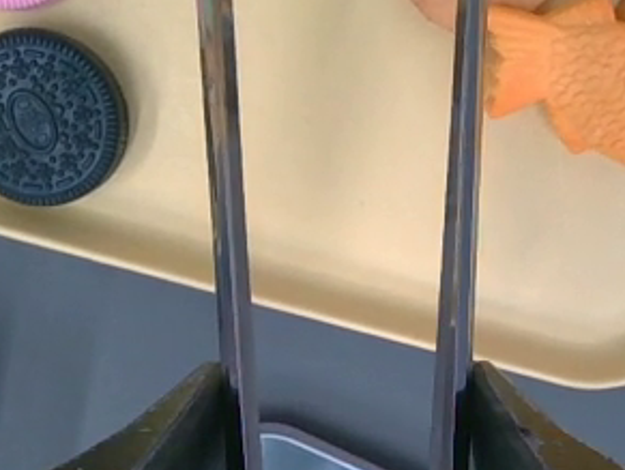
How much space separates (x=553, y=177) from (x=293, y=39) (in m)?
0.082

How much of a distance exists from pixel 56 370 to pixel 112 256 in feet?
0.162

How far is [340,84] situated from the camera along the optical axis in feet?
0.760

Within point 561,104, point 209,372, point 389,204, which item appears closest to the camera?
point 209,372

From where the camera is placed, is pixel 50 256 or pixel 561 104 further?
pixel 50 256

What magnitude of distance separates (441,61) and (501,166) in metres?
0.034

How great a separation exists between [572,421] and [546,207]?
0.239 feet

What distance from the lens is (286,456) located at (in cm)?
26.8

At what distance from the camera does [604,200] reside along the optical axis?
237 mm

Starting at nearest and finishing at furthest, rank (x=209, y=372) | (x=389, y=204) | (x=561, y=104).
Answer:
(x=209, y=372) < (x=561, y=104) < (x=389, y=204)

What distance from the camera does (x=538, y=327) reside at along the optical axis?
24.9 centimetres

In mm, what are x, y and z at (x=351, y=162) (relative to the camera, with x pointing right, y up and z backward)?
(11, 20, -238)

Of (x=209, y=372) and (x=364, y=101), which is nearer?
(x=209, y=372)

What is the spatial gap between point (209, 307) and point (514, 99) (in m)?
0.108

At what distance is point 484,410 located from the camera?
120mm

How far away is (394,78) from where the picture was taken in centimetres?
23.0

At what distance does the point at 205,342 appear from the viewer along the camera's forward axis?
0.848ft

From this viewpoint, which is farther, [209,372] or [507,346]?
[507,346]

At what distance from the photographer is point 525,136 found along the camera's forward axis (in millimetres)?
233

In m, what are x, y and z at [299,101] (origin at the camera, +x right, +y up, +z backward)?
(-0.003, 0.036, -0.234)

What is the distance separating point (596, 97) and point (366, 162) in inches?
2.53

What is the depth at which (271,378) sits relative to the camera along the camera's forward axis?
0.856 feet

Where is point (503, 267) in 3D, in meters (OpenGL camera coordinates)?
(0.056, -0.010, -0.244)
